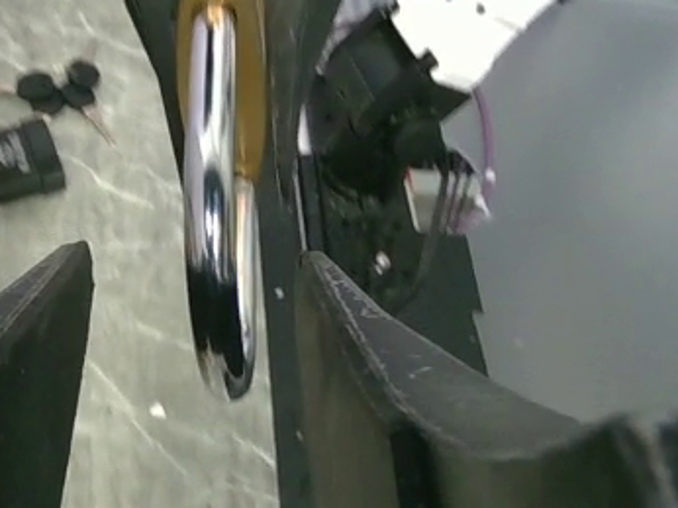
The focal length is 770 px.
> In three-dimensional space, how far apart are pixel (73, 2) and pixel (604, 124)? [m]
About 0.487 m
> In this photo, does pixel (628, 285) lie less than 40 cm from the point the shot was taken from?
No
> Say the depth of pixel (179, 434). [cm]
About 47.1 cm
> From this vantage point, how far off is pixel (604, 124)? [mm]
About 728 mm
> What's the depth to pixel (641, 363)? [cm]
About 60.3 cm
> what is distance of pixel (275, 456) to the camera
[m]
About 0.485 m
